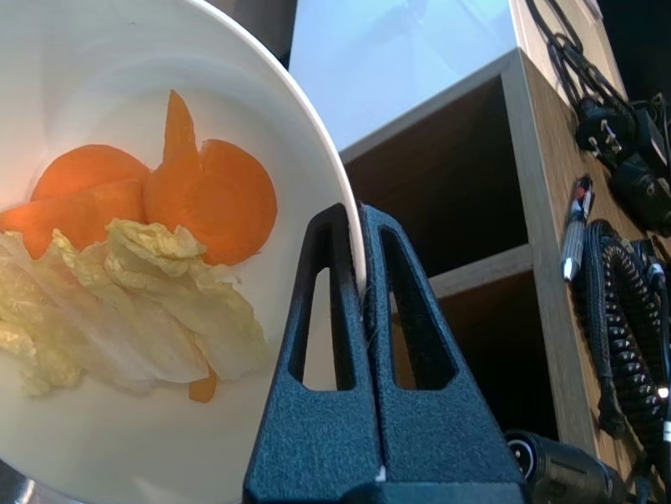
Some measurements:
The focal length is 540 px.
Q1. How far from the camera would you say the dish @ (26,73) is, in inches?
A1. Maybe 5.0 inches.

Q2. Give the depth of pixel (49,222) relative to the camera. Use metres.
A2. 0.136 metres.

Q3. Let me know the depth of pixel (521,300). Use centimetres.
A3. 39.1 centimetres, roughly.

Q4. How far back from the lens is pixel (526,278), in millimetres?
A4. Approximately 366 millimetres.

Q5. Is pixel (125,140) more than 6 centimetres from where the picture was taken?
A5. Yes

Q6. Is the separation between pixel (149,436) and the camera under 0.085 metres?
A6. No

